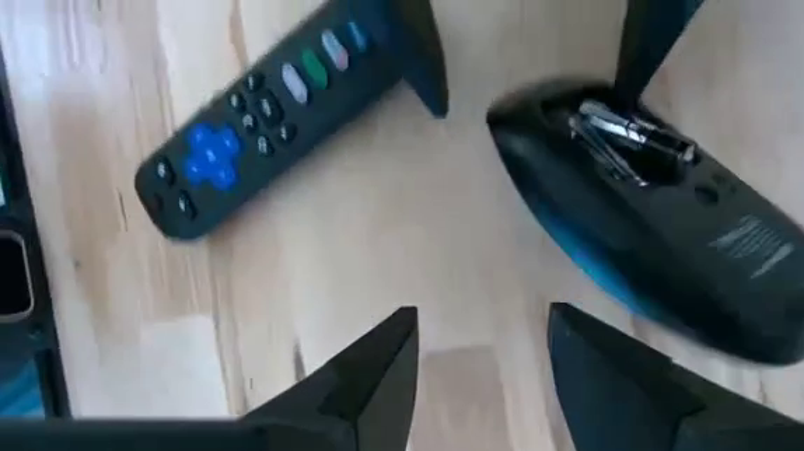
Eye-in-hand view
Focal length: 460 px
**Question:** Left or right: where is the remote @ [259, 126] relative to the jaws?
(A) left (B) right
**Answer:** A

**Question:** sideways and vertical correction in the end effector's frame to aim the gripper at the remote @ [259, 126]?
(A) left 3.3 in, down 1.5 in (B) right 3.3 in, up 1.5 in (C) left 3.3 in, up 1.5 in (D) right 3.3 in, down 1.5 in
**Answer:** C

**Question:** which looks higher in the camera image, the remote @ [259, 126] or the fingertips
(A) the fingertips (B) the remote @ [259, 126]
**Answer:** B

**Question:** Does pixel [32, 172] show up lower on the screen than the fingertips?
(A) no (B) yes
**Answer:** A

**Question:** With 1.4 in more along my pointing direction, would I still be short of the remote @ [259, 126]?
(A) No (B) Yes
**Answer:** B

